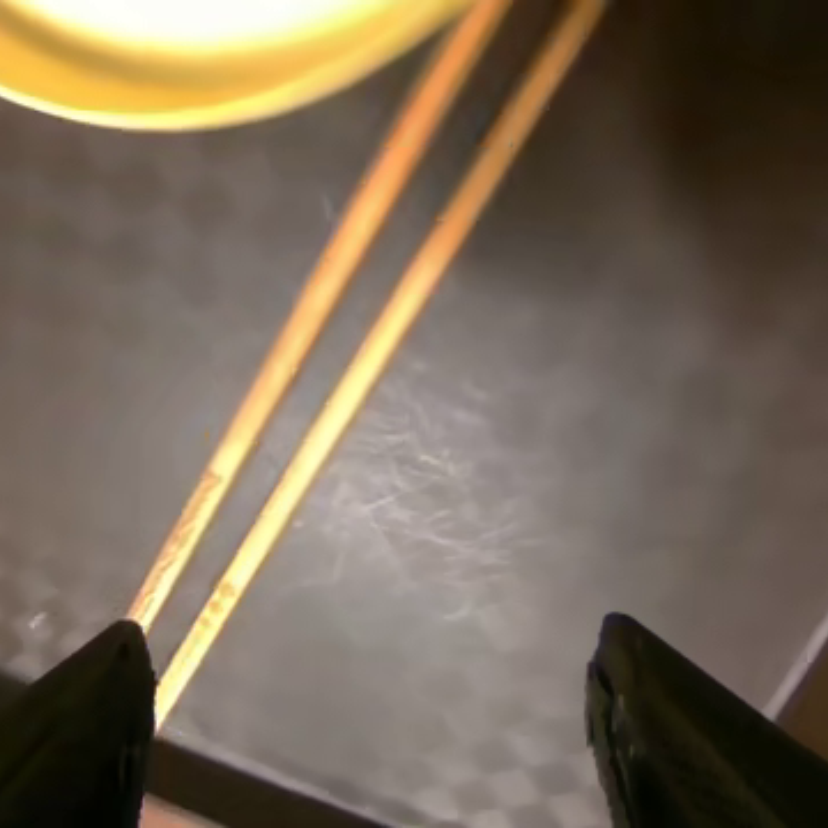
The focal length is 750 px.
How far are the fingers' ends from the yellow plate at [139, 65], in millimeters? It measures 126 mm.
